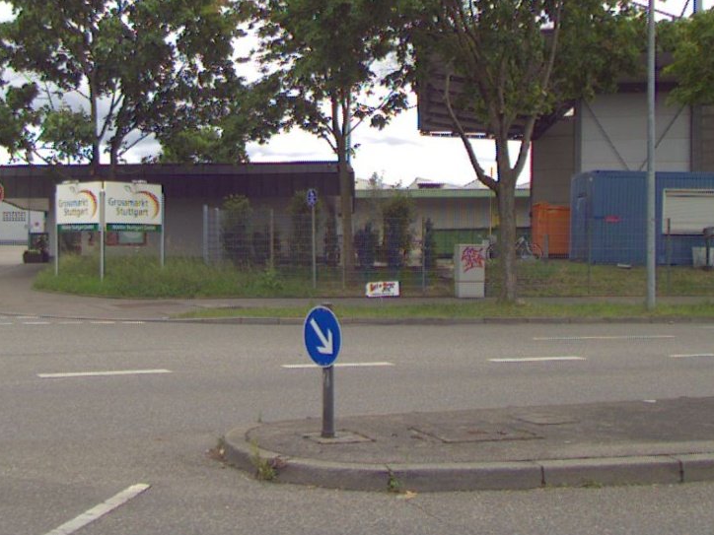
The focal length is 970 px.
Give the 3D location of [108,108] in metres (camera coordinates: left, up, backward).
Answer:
(8.24, 5.08, -31.39)

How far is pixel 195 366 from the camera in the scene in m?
10.8

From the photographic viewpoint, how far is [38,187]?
34.0m

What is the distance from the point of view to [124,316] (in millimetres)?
18047

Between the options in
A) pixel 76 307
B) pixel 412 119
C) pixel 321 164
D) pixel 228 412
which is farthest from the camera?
pixel 412 119

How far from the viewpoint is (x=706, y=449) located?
6961 millimetres

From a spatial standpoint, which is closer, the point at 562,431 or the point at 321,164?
the point at 562,431

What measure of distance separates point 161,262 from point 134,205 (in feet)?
6.37

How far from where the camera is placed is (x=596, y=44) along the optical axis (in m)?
24.6

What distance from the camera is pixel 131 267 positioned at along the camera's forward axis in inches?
995

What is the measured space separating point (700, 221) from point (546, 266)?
536 centimetres

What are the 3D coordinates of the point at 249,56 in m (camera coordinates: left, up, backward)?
(3.25, 6.05, -28.76)

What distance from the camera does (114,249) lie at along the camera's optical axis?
1168 inches

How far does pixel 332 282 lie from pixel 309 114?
486cm

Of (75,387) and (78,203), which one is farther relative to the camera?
(78,203)

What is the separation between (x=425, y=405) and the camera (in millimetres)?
8093

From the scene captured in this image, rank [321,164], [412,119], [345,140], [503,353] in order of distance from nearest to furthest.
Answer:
[503,353], [345,140], [321,164], [412,119]

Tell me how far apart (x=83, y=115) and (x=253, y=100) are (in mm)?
5972

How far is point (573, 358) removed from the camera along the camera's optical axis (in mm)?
12830

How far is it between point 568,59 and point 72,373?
20.1 m

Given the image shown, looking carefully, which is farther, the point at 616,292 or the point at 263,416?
the point at 616,292

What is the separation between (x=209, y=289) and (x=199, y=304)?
16.2 feet

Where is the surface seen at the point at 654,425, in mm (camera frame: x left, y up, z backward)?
(-2168, -1127, -7691)
